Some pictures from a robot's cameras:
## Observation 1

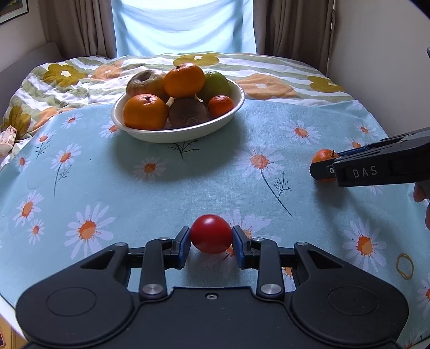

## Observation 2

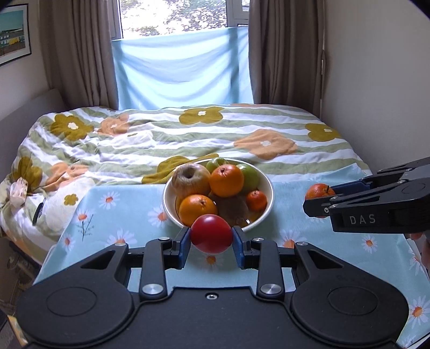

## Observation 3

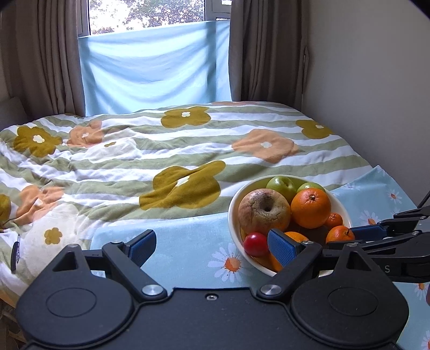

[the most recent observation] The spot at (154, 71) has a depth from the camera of 1.222 m.
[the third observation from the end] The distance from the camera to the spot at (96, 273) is 0.064 m.
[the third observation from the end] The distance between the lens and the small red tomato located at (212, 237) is 0.135 m.
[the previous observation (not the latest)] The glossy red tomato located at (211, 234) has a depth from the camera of 0.136 m.
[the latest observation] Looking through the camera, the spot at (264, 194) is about 0.257 m away.
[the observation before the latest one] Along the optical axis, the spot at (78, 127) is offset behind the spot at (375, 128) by 0.316 m.
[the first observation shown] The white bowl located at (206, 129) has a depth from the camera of 0.227 m.
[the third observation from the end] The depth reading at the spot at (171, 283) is 0.145 m.
